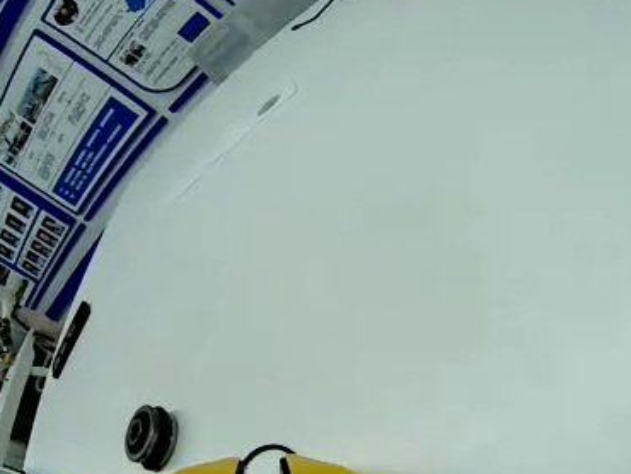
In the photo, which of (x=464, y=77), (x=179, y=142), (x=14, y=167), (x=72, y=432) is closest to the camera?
(x=464, y=77)

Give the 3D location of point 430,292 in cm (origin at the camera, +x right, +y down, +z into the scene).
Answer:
(4.9, 2.2, 14.5)

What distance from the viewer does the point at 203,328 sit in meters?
0.247

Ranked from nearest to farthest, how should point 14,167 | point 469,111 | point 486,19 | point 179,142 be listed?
point 469,111 < point 486,19 < point 179,142 < point 14,167

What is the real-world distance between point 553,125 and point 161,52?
2.196 metres

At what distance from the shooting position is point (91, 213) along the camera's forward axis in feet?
7.864

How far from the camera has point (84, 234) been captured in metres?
2.498

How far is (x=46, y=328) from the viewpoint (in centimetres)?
174.4

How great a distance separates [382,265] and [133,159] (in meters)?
2.466

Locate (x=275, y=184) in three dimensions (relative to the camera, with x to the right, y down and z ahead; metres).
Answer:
(-0.033, -0.045, 0.305)

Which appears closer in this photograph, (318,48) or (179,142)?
(318,48)

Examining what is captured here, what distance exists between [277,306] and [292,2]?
958 millimetres

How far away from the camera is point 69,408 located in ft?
1.237

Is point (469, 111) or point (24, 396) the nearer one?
point (469, 111)

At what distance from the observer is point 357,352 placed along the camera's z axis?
0.150m

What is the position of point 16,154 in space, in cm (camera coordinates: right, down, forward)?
(-212.4, -71.2, 192.9)

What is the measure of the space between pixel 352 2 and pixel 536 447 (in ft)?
2.328

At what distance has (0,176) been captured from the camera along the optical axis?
1986 millimetres

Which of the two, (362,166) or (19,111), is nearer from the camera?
(362,166)

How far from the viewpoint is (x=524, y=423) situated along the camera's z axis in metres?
0.089

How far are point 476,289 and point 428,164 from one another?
0.279 ft

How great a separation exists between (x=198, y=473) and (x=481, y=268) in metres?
0.124

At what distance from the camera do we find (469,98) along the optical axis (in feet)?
0.660
